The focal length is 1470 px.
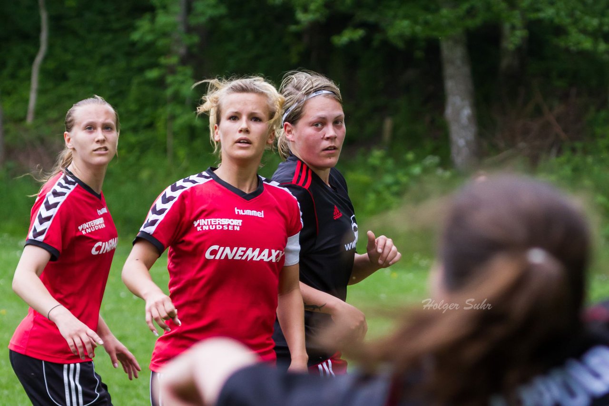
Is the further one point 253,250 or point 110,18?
point 110,18

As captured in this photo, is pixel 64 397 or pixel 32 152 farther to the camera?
pixel 32 152

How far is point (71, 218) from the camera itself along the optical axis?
6.84 meters

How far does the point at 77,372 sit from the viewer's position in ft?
23.0

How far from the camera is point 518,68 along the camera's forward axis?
35.5m

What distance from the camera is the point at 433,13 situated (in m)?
29.9

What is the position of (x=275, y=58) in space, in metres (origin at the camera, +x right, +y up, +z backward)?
(-0.72, 3.64, -37.06)

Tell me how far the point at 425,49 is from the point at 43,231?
3153 centimetres

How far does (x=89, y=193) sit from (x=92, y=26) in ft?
105

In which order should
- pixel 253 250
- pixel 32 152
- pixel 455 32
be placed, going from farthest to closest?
pixel 32 152 → pixel 455 32 → pixel 253 250

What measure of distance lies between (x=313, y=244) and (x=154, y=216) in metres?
1.35

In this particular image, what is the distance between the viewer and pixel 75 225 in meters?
6.87

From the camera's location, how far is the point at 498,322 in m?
2.38

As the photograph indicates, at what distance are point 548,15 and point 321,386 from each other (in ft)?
83.2

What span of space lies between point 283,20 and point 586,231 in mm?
35992

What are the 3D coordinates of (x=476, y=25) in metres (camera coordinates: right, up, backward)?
(3.43, 3.54, -29.45)

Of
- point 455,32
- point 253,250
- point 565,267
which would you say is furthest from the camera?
point 455,32

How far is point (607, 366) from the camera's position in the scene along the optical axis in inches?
101

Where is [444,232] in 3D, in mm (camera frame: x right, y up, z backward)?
(252, -54, -2654)

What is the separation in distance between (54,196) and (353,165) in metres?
25.8

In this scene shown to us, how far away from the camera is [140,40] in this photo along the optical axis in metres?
36.2

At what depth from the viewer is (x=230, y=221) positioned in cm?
610

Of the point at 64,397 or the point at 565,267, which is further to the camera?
the point at 64,397
